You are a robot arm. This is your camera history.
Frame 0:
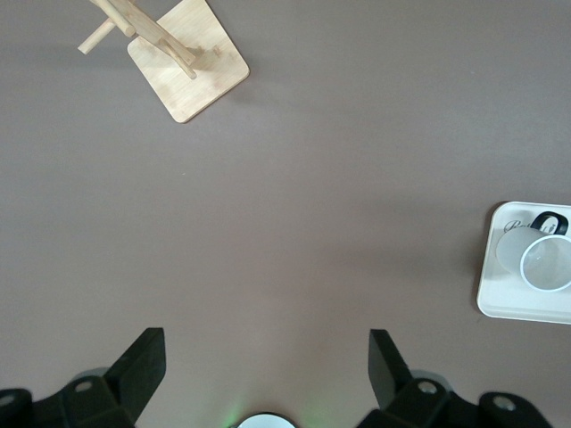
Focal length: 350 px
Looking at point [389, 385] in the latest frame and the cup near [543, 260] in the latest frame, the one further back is the cup near [543, 260] in the latest frame.
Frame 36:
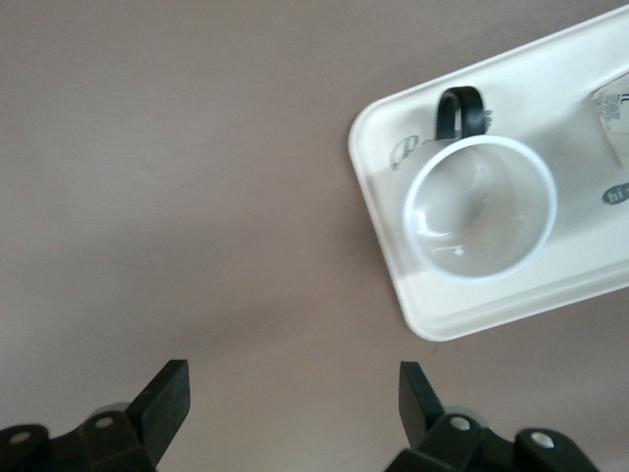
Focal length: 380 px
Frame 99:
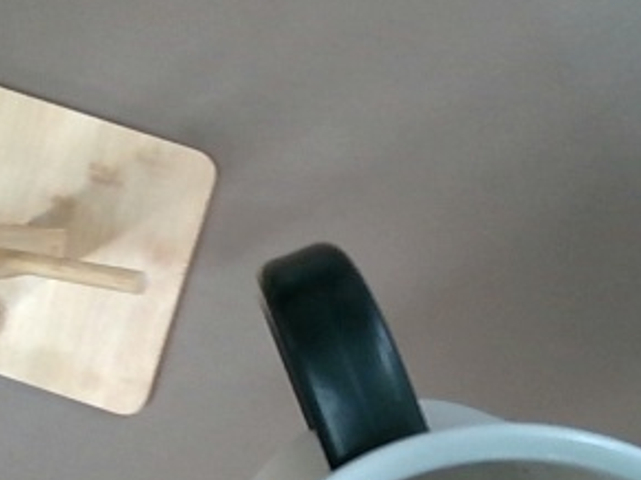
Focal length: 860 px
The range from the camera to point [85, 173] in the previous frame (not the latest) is 325 millimeters.
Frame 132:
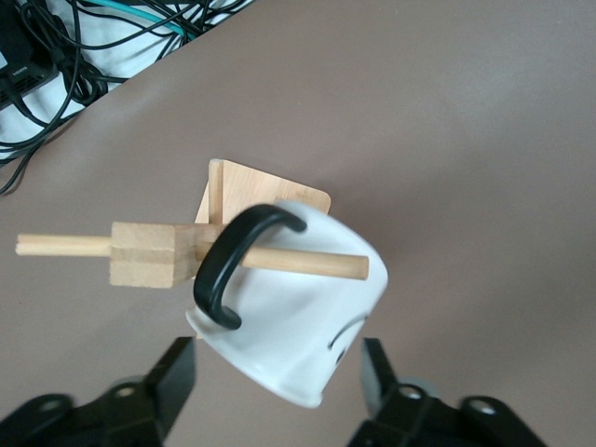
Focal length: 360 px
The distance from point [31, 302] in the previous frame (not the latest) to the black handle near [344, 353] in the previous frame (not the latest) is 396 millimeters.
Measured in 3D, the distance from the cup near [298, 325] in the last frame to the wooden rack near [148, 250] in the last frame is 89 millimeters.
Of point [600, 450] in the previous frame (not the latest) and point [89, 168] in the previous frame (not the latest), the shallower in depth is point [600, 450] in the previous frame (not the latest).
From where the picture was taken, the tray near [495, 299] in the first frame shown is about 646 millimeters away.
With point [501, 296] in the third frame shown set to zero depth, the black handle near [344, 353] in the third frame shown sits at -372 millimeters.
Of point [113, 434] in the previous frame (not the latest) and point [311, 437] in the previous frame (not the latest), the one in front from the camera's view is point [311, 437] in the previous frame (not the latest).
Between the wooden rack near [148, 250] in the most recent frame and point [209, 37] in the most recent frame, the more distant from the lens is point [209, 37] in the most recent frame.
